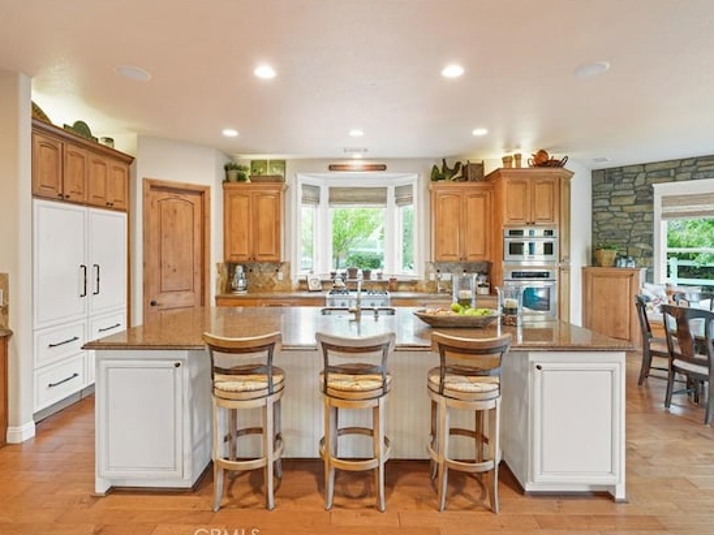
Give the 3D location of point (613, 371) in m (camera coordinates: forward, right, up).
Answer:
(2.35, 1.45, -0.59)

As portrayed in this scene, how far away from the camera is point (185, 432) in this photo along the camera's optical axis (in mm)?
2412

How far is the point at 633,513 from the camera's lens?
2.30 metres

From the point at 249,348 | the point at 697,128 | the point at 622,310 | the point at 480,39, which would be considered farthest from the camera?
the point at 622,310

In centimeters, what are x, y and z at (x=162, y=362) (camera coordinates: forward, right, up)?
(239, -112, -55)

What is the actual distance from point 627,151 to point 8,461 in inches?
272

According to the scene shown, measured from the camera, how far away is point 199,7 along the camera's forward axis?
2252mm

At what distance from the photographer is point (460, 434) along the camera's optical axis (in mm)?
2574

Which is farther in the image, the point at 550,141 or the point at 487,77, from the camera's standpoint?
the point at 550,141

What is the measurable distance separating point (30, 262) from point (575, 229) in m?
6.50

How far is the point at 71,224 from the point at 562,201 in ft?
17.6

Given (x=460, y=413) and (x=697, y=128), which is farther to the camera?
(x=697, y=128)

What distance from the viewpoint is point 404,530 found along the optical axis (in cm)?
215

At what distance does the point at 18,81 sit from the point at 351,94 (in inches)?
98.0

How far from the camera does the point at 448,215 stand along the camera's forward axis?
219 inches

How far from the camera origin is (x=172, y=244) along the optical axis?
4.94m

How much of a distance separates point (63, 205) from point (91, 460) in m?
2.13

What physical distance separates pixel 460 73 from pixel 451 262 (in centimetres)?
308

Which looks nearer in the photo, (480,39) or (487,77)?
(480,39)

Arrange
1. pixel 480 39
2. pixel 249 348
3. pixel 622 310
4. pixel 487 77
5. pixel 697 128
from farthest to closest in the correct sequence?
pixel 622 310 → pixel 697 128 → pixel 487 77 → pixel 480 39 → pixel 249 348

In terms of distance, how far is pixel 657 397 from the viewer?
4.11 m

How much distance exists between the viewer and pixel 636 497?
7.99 feet

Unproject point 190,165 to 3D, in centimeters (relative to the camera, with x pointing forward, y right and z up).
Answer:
(508, -203, 124)
